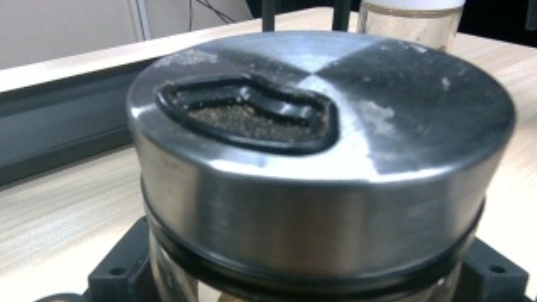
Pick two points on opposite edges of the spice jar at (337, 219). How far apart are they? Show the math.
True span ≈ 5.5 cm
Edge pixels: (149, 219), (476, 219)
Span in pixels = 476 - 149 = 327 px
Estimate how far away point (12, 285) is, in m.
0.214
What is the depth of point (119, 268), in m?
0.076
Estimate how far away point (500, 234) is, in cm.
24.7
